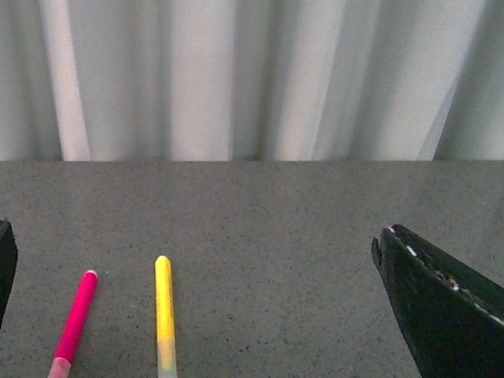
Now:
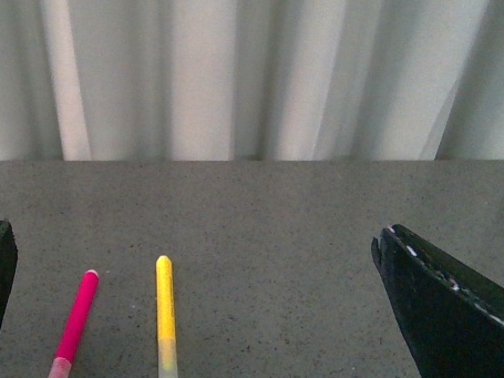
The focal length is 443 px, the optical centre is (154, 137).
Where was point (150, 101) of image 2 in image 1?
[149, 102]
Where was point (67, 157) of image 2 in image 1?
[66, 158]
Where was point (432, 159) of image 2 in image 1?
[430, 159]
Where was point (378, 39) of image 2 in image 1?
[376, 39]
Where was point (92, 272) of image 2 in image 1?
[91, 272]
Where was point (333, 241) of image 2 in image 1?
[332, 241]
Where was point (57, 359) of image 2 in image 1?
[56, 359]
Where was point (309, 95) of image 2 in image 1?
[308, 96]
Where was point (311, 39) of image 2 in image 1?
[310, 39]
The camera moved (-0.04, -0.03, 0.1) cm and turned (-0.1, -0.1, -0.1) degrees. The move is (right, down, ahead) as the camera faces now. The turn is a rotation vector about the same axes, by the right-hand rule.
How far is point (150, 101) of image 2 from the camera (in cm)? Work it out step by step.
In image 1: (149, 102)
Lens distortion: small
With the camera's turn undone = (149, 102) rotated by (0.1, 0.1, 0.1) degrees = (150, 101)
Shift in x = 150 - 150 = 0 px, too small to triangulate
Estimated depth ≈ 65.0 cm
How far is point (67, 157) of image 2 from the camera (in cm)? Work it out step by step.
In image 1: (66, 158)
Lens distortion: small
With the camera's turn undone = (66, 158) rotated by (0.1, 0.1, 0.1) degrees = (67, 157)
Shift in x = 67 - 67 = 0 px, too small to triangulate
Estimated depth ≈ 66.7 cm
